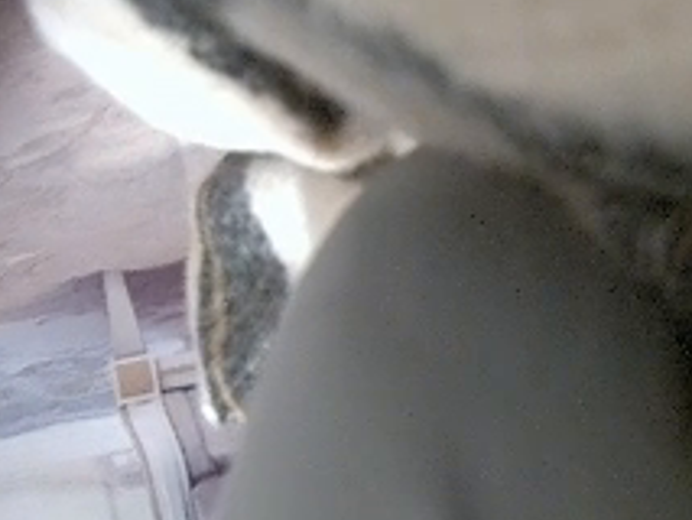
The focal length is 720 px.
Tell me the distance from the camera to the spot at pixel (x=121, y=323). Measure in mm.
About 483mm.

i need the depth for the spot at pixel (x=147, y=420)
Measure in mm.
About 484mm.

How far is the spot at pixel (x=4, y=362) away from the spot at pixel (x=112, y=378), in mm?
About 68mm.

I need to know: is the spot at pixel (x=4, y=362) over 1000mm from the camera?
No.

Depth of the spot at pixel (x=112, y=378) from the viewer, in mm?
About 490mm.

